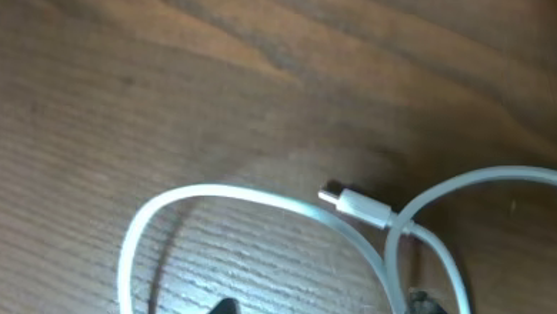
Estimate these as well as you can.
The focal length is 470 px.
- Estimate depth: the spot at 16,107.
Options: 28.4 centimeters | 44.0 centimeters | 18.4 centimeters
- 18.4 centimeters
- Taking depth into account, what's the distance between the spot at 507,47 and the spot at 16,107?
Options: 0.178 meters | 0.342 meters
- 0.178 meters
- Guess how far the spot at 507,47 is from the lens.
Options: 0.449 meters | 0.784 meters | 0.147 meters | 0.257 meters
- 0.147 meters
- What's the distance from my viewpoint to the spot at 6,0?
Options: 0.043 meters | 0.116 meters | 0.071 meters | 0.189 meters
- 0.189 meters
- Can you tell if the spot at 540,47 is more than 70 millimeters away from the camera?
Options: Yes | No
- Yes
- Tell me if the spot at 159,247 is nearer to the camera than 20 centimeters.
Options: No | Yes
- Yes
